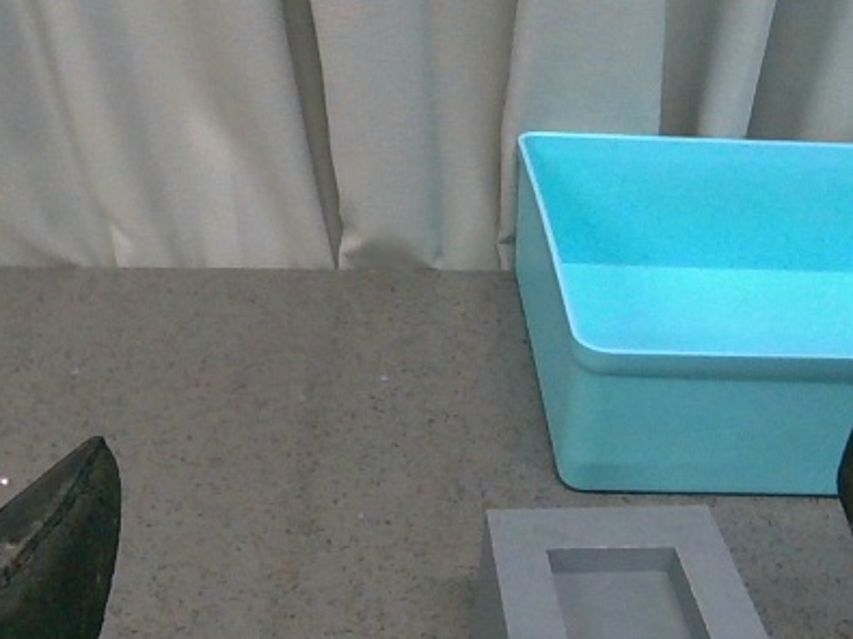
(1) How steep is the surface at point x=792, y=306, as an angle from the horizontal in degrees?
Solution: Around 2°.
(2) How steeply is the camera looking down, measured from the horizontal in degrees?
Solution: Around 35°.
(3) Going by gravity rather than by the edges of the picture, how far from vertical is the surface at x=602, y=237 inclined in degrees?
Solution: Around 2°.
